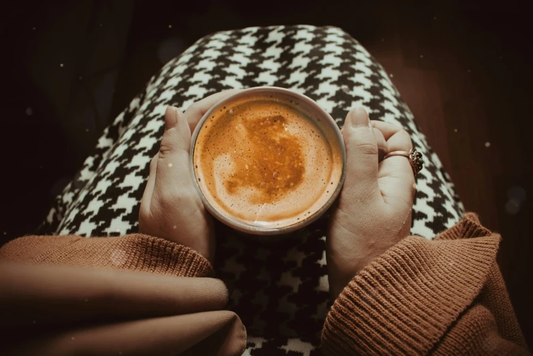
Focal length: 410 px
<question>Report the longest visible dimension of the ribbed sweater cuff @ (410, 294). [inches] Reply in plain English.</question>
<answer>At full length, the ribbed sweater cuff @ (410, 294) measures close to 4.8 in.</answer>
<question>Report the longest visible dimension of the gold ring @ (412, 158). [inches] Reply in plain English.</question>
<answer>At full length, the gold ring @ (412, 158) measures close to 1.1 in.</answer>
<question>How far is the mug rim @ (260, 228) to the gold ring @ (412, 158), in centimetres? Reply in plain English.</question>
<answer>The mug rim @ (260, 228) and the gold ring @ (412, 158) sit about 12.9 cm from each other.</answer>
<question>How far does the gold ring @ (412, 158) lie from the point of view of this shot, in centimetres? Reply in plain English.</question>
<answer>The camera sees the gold ring @ (412, 158) at a depth of 29.9 cm.</answer>
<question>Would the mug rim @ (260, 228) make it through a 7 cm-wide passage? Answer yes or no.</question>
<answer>No</answer>
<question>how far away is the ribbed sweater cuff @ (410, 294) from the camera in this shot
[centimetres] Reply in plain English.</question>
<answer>The ribbed sweater cuff @ (410, 294) has a depth from the camera of 23.7 cm.</answer>
